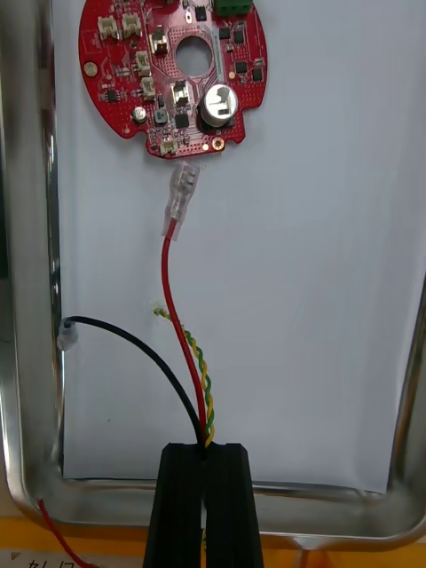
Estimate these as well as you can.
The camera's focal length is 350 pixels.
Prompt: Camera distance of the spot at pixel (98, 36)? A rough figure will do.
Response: It's roughly 16 cm from the lens.

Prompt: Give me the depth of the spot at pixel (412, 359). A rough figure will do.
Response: It's roughly 21 cm from the lens.

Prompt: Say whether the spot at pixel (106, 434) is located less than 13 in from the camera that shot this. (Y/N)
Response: Y

